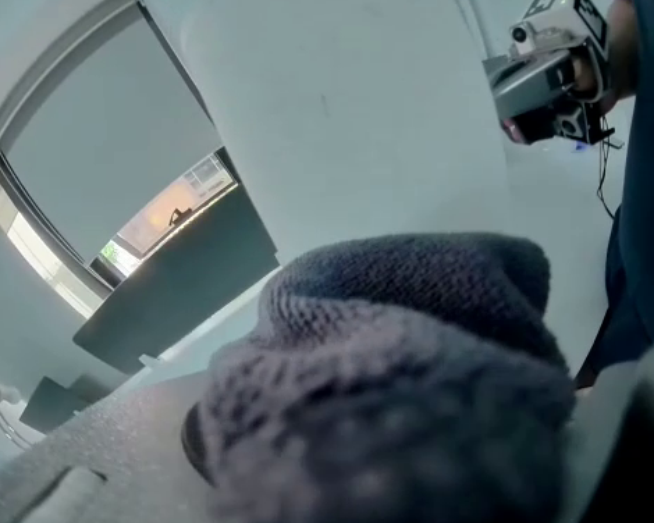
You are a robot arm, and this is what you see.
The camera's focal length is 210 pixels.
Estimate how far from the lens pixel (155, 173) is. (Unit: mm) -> approx. 545 millimetres
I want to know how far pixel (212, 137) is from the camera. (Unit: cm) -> approx. 58.2 centimetres
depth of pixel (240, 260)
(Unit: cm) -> approx. 53.5 centimetres
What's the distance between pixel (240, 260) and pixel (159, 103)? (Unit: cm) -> approx. 58.0 centimetres
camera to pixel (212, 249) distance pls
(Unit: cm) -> approx. 49.2 centimetres
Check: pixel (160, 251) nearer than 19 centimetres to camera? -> no
